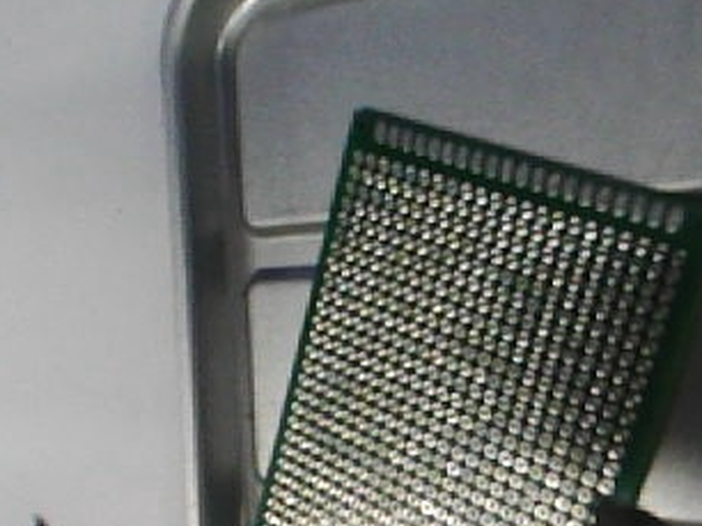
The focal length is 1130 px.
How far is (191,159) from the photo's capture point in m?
0.195

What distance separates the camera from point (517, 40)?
166 millimetres

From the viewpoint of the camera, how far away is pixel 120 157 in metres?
0.217

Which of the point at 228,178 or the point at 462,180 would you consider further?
the point at 228,178

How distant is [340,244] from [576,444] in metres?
0.050

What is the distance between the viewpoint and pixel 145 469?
21.5 cm

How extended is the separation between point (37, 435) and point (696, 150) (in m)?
0.146

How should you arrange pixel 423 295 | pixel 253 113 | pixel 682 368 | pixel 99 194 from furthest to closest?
pixel 99 194, pixel 253 113, pixel 423 295, pixel 682 368

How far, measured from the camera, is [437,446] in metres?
0.173

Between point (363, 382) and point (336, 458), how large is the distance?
14 millimetres

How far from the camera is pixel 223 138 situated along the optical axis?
197mm

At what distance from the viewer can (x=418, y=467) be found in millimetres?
175

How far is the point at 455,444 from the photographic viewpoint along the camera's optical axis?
0.563 ft

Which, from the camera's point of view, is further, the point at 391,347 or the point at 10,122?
the point at 10,122

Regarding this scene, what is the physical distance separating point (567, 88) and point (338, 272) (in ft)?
0.154

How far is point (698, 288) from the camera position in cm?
15.0

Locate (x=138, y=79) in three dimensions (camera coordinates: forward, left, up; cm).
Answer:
(21.4, 4.0, 3.5)

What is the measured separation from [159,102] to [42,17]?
1.50 inches

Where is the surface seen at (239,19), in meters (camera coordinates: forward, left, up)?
(0.195, 0.019, 0.042)

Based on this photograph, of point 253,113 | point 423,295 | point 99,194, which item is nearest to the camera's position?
point 423,295

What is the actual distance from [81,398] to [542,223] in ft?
0.353

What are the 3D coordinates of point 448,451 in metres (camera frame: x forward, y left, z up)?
(0.172, -0.015, -0.029)

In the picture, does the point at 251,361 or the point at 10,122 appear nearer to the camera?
the point at 251,361
